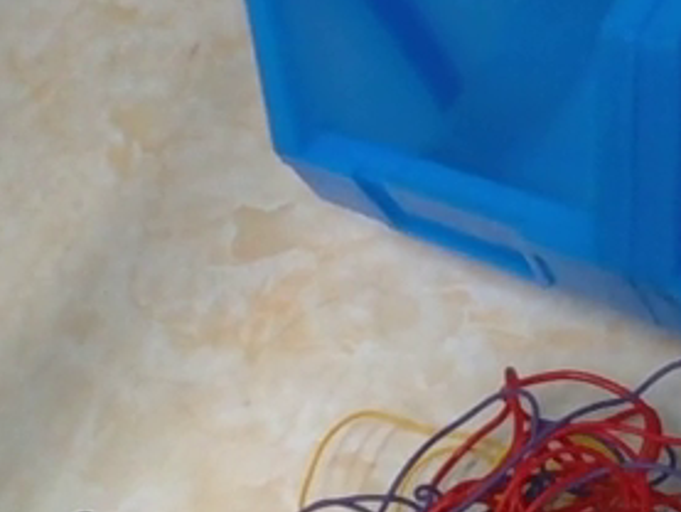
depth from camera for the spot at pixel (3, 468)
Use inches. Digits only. 18.3
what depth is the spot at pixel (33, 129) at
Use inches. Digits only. 23.2
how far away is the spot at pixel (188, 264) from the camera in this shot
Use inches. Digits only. 18.5
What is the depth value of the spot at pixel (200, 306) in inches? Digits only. 17.9
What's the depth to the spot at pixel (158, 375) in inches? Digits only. 17.5
